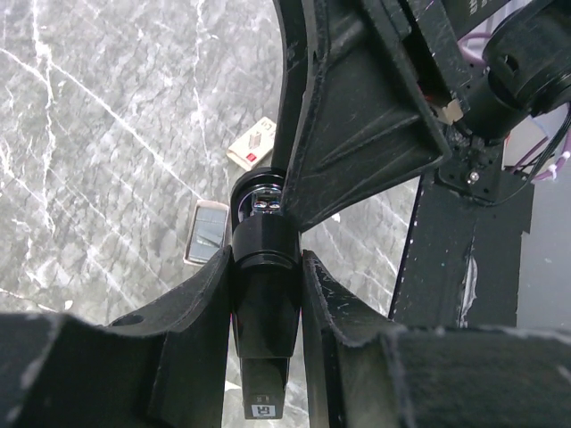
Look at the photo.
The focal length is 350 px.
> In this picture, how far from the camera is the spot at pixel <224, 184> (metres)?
Relative to the camera, the spot at pixel <224, 184> sits at a depth of 0.341 metres.
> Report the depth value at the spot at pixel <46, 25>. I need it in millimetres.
The spot at pixel <46, 25> is at a depth of 386 millimetres.
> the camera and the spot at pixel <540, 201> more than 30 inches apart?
No
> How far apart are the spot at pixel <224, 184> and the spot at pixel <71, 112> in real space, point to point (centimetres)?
Measured point to point, the spot at pixel <224, 184> and the spot at pixel <71, 112> are 17.2 centimetres apart.
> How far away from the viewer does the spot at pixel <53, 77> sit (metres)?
The spot at pixel <53, 77> has a depth from the camera of 0.361 metres.
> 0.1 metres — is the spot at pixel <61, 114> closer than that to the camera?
No
